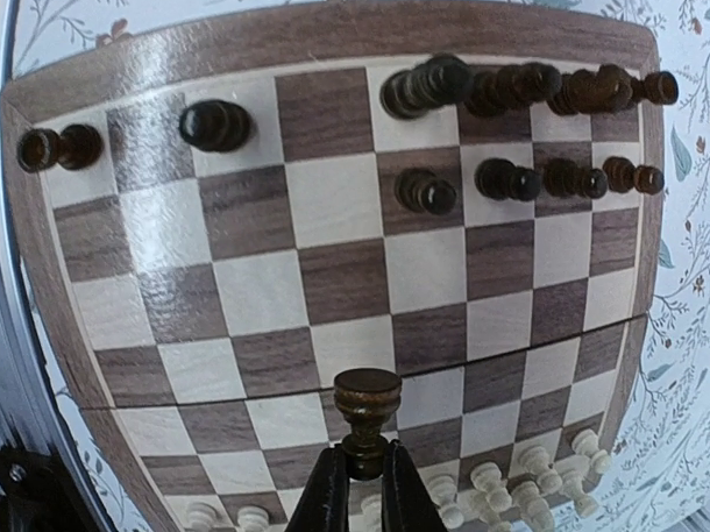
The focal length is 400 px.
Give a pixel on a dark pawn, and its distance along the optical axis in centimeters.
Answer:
[368, 417], 8.3 centimeters

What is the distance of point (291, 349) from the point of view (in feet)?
0.482

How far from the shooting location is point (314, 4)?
0.368 feet

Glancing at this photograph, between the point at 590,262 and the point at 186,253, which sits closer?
the point at 186,253

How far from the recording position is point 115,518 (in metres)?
0.200

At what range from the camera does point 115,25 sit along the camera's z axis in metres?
0.122

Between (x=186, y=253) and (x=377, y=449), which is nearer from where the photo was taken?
(x=377, y=449)

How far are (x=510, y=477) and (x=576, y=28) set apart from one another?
0.225 meters

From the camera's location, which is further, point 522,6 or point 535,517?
point 535,517

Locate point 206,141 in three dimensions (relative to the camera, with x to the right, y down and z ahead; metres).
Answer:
(-0.036, -0.030, 0.087)

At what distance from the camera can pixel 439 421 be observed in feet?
0.549

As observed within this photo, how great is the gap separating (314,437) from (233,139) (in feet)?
0.407

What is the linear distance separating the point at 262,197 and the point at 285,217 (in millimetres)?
10

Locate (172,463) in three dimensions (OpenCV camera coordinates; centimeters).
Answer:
(-8.6, 9.3, 15.8)

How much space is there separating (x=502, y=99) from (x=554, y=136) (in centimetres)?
4.4

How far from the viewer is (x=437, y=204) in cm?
11.1

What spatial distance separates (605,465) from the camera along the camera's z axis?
0.166 m

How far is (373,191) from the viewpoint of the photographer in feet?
0.438
